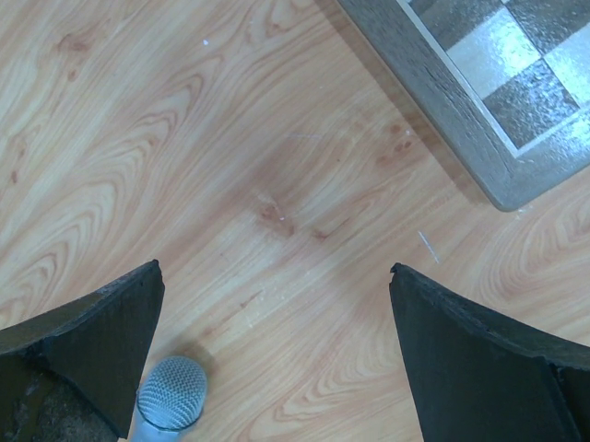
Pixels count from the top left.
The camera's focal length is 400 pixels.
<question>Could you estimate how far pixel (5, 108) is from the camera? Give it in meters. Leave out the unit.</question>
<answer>0.29</answer>
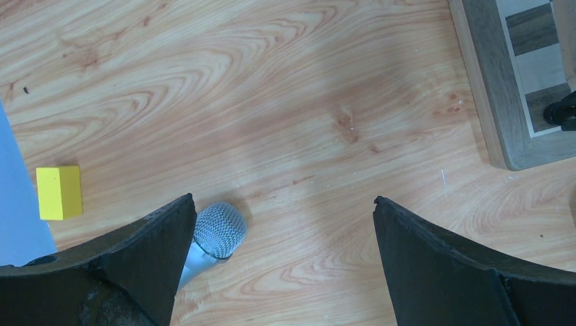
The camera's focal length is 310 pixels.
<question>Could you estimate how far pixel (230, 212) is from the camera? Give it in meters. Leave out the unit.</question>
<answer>0.27</answer>
